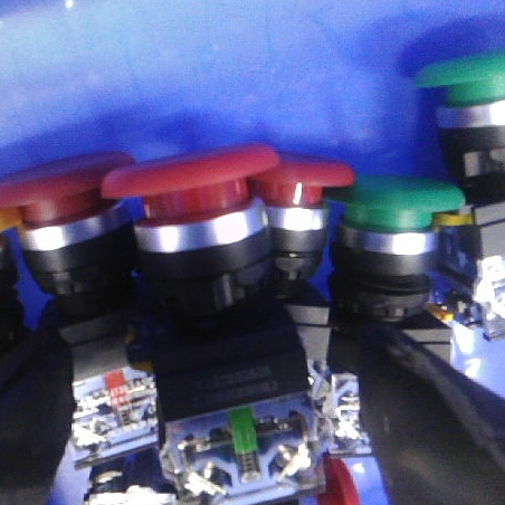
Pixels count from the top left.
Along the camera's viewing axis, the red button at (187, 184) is 0.105 metres out.
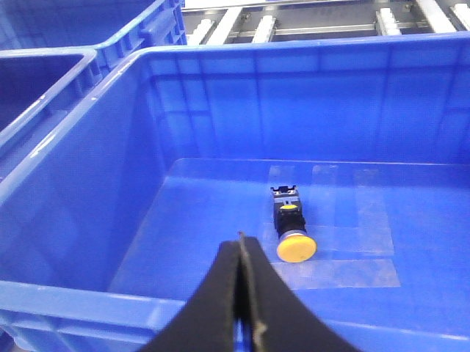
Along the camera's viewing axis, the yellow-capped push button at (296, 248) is 0.367 metres out.
